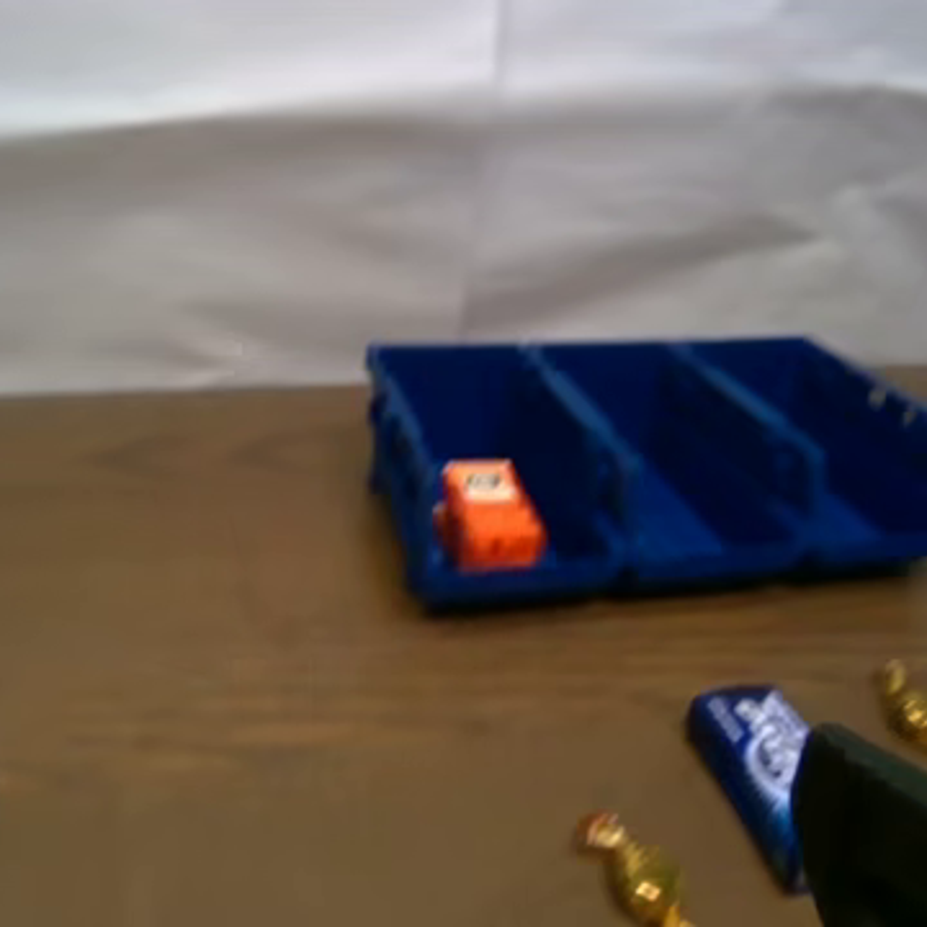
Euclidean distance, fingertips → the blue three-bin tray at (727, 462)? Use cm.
42.5
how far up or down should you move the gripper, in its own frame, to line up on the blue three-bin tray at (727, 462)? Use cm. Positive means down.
13.4
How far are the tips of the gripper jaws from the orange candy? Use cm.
31.3
